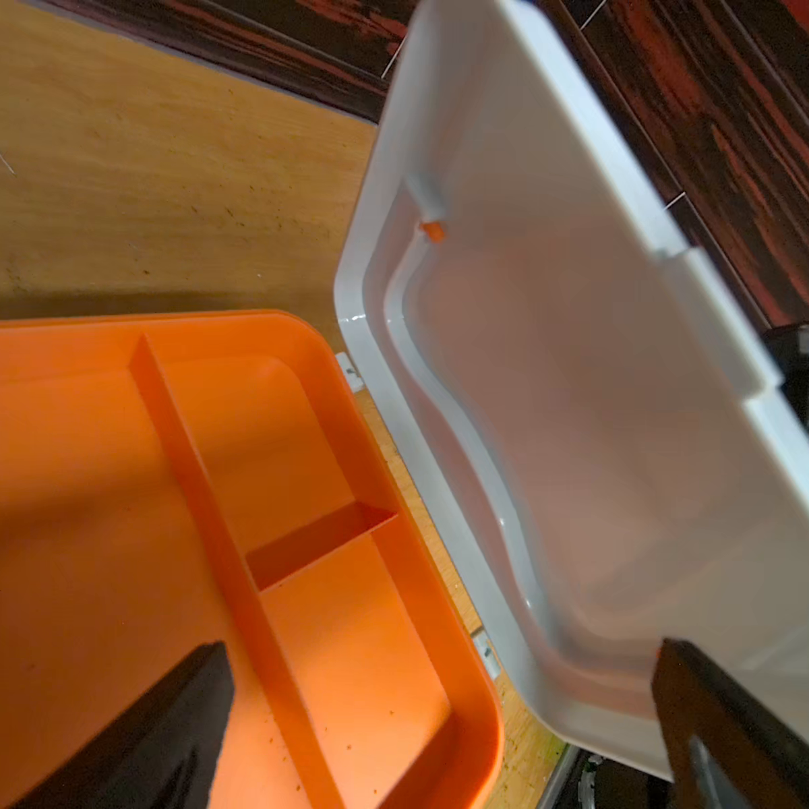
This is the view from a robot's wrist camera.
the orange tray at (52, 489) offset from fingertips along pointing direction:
59 mm
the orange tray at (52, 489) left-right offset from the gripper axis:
125 mm to the left
